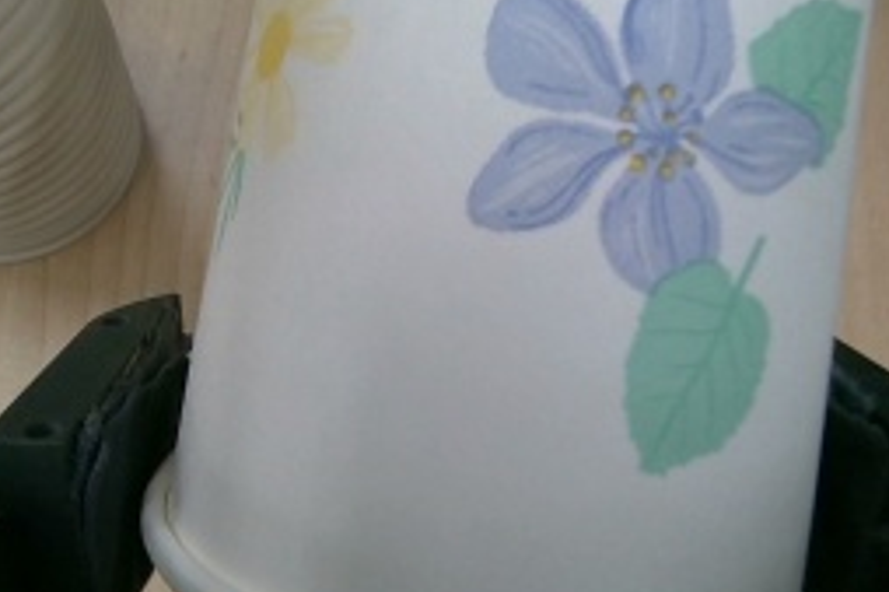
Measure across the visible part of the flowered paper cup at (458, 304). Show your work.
True size ~ 5.9 cm
Opposite edges: (207, 282), (831, 338)
Apparent size = sqrt((831 - 207)**2 + (338 - 282)**2) = 627 px
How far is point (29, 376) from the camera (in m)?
0.187
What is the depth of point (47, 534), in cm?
7.0
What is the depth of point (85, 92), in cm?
15.6
